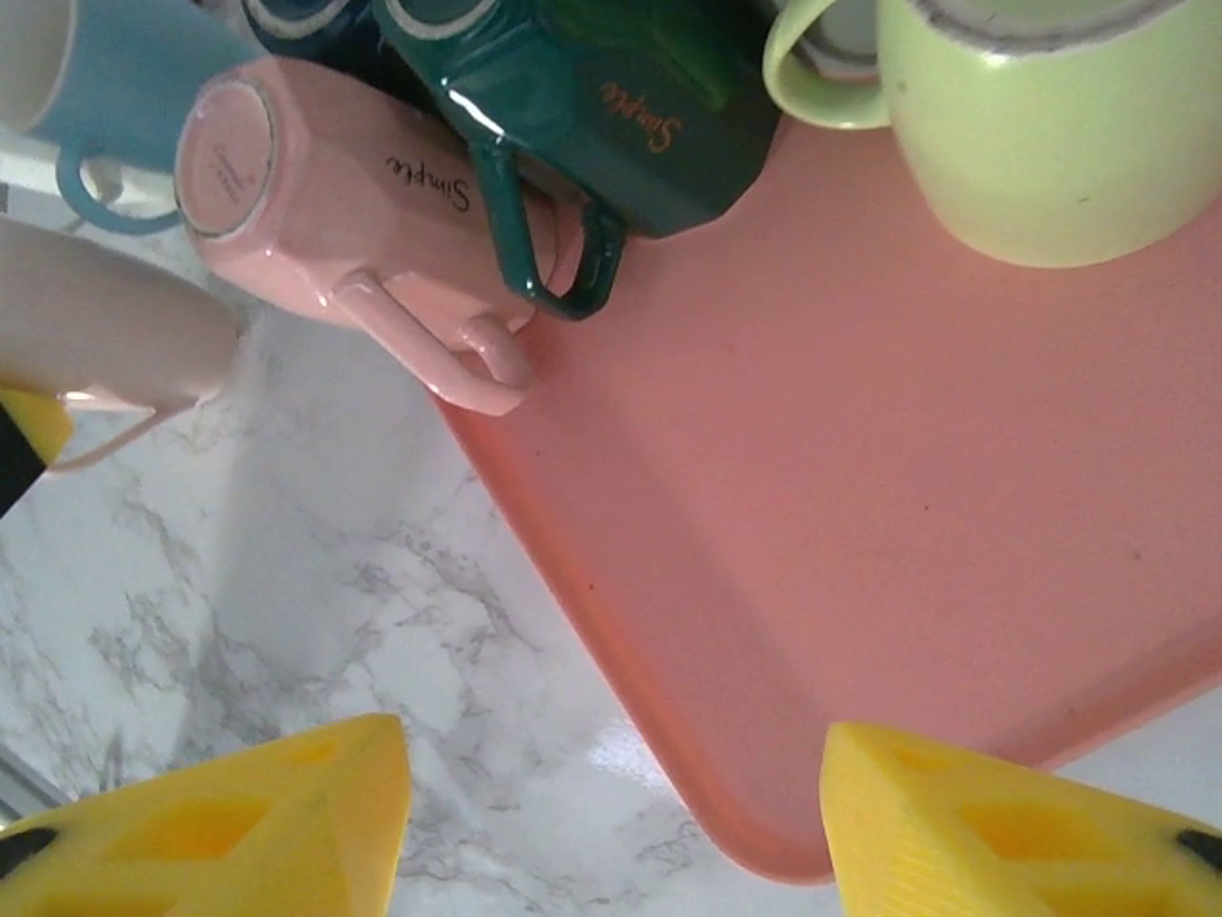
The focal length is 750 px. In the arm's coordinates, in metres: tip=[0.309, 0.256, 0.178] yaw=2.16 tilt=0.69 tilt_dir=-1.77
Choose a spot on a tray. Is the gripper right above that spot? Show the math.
Tray: at (854, 469)
Where the gripper would land: (880, 600)
Gap right in the picture ~ -0.007 m
Gap up in the picture ~ 0.041 m
Picture right, in the arm's axes = (cos(yaw), sin(yaw)) = (cos(2.16), sin(2.16)) = (-0.556, 0.831)
Picture up, in the arm's axes = (-sin(yaw), cos(yaw)) = (-0.831, -0.556)
Move = gap right * picture right + gap up * picture up = -0.007 * (-0.556, 0.831) + 0.041 * (-0.831, -0.556) = (-0.030, -0.029) m
Target = tip + move = (0.309, 0.256) + (-0.030, -0.029) = (0.279, 0.227) m
Distance to move = sqrt((-0.030)**2 + (-0.029)**2) = 0.042 m
Lined up (within 0.02 m)? 0.042 >= 0.02, so no
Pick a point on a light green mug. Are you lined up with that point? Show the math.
Light green mug: at (1054, 123)
Where the gripper would land: (880, 600)
Gap right in the picture ~ 0.048 m
Gap up in the picture ~ 0.099 m
Picture right, in the arm's axes = (cos(yaw), sin(yaw)) = (cos(2.16), sin(2.16)) = (-0.556, 0.831)
Picture up, in the arm's axes = (-sin(yaw), cos(yaw)) = (-0.831, -0.556)
Move = gap right * picture right + gap up * picture up = 0.048 * (-0.556, 0.831) + 0.099 * (-0.831, -0.556) = (-0.109, -0.015) m
Target = tip + move = (0.309, 0.256) + (-0.109, -0.015) = (0.200, 0.241) m
Distance to move = sqrt((-0.109)**2 + (-0.015)**2) = 0.110 m
Lined up (within 0.02 m)? 0.110 >= 0.02, so no
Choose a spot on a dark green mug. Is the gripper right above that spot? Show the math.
Dark green mug: at (634, 96)
Where the gripper would land: (880, 600)
Gap right in the picture ~ -0.044 m
Gap up in the picture ~ 0.134 m
Picture right, in the arm's axes = (cos(yaw), sin(yaw)) = (cos(2.16), sin(2.16)) = (-0.556, 0.831)
Picture up, in the arm's axes = (-sin(yaw), cos(yaw)) = (-0.831, -0.556)
Move = gap right * picture right + gap up * picture up = -0.044 * (-0.556, 0.831) + 0.134 * (-0.831, -0.556) = (-0.087, -0.111) m
Target = tip + move = (0.309, 0.256) + (-0.087, -0.111) = (0.222, 0.145) m
Distance to move = sqrt((-0.087)**2 + (-0.111)**2) = 0.141 m
Lined up (within 0.02 m)? 0.141 >= 0.02, so no
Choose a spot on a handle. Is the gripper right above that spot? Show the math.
Handle: at (816, 100)
Where the gripper would land: (880, 600)
Gap right in the picture ~ -0.011 m
Gap up in the picture ~ 0.148 m
Picture right, in the arm's axes = (cos(yaw), sin(yaw)) = (cos(2.16), sin(2.16)) = (-0.556, 0.831)
Picture up, in the arm's axes = (-sin(yaw), cos(yaw)) = (-0.831, -0.556)
Move = gap right * picture right + gap up * picture up = -0.011 * (-0.556, 0.831) + 0.148 * (-0.831, -0.556) = (-0.117, -0.091) m
Target = tip + move = (0.309, 0.256) + (-0.117, -0.091) = (0.192, 0.165) m
Distance to move = sqrt((-0.117)**2 + (-0.091)**2) = 0.148 m
Lined up (within 0.02 m)? 0.148 >= 0.02, so no
